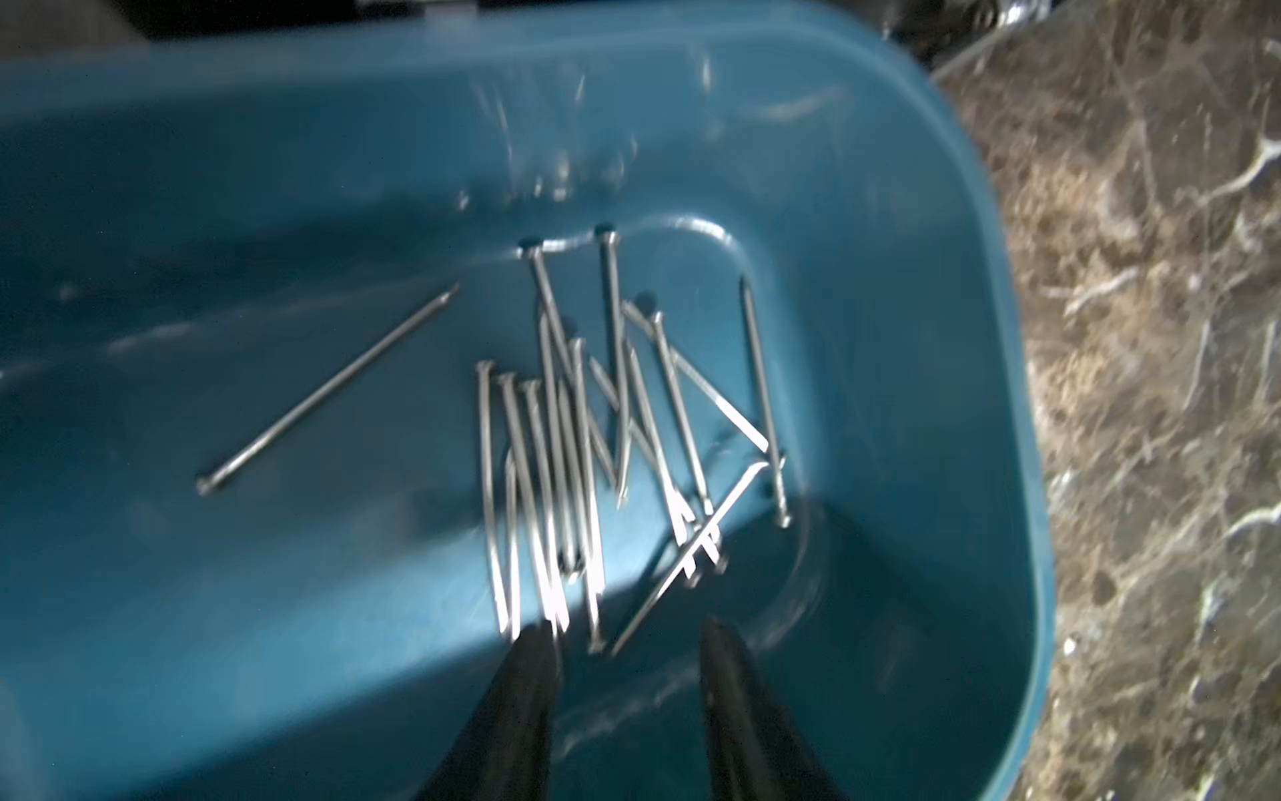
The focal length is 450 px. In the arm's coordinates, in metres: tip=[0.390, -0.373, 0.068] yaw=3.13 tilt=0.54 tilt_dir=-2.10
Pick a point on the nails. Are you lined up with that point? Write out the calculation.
Nails: at (555, 450)
Spot straight below the gripper: (591, 569)
Gap right in the picture: about -0.010 m
Gap up in the picture: about 0.034 m
Picture right, in the arm's axes = (cos(yaw), sin(yaw)) = (cos(3.13), sin(3.13)) = (-1.000, 0.012)
Picture up, in the arm's axes = (-sin(yaw), cos(yaw)) = (-0.012, -1.000)
Move = gap right * picture right + gap up * picture up = -0.010 * (-1.000, 0.012) + 0.034 * (-0.012, -1.000) = (0.010, -0.034) m
Goal = tip + move = (0.390, -0.373) + (0.010, -0.034) = (0.400, -0.407) m
Distance to move = sqrt(0.010^2 + (-0.034)^2) = 0.035 m
Lined up (within 0.02 m)? 0.035 >= 0.02, so no
